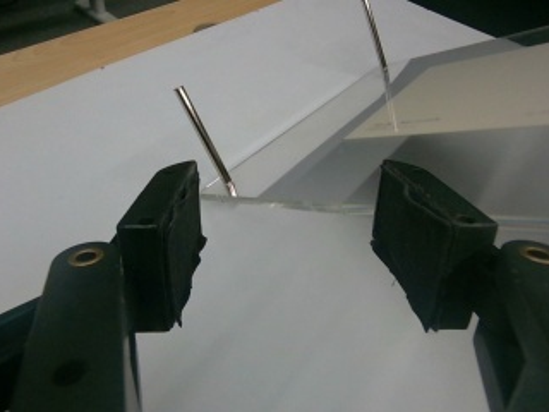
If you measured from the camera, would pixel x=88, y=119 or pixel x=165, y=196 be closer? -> pixel x=165, y=196
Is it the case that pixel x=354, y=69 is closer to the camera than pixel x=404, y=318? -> no
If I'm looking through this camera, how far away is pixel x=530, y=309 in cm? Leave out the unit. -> 5.7
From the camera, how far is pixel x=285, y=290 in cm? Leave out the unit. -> 20.6
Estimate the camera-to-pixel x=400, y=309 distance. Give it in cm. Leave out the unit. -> 20.9
